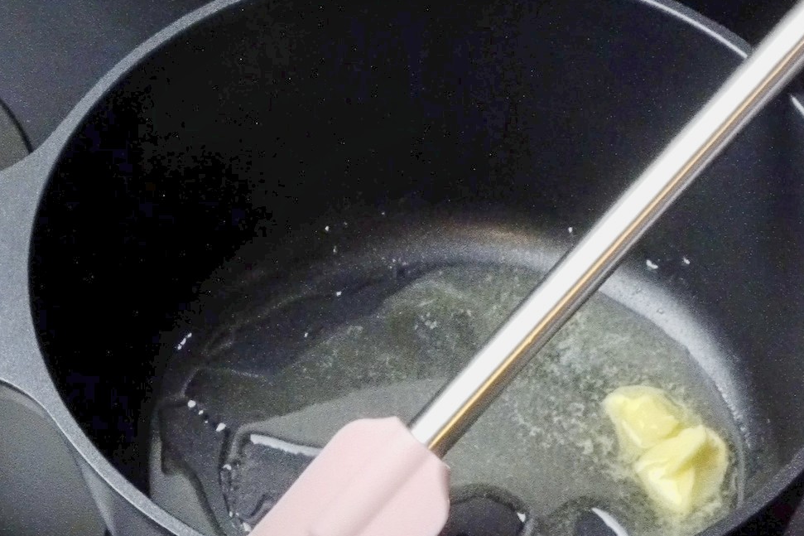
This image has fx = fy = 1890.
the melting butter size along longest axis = 1.7 in
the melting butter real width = 1.0 in
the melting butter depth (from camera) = 22.3 in
